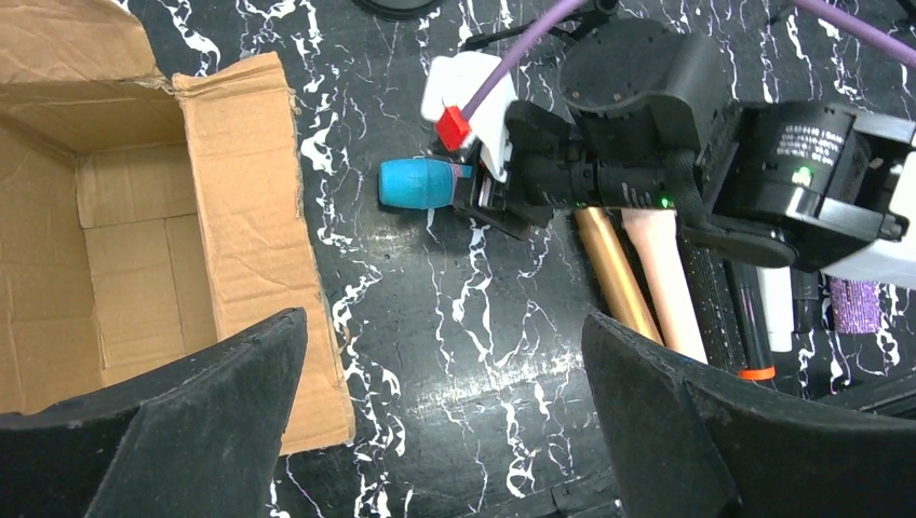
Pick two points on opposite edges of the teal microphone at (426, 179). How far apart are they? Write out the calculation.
Actual size: about 4.2 cm
Endpoints: (426, 159), (426, 208)
Apparent size = 208 - 159 = 49 px
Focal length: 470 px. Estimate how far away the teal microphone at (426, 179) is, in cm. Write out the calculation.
Depth = focal length * actual size / apparent size = 470 * 4.2 / 49 = 40.3 cm
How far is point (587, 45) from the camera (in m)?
0.24
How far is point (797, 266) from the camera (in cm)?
25.1
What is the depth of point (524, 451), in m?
0.44
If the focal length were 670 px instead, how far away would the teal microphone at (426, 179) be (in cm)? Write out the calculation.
Depth = focal length * actual size / apparent size = 670 * 4.2 / 49 = 57.4 cm
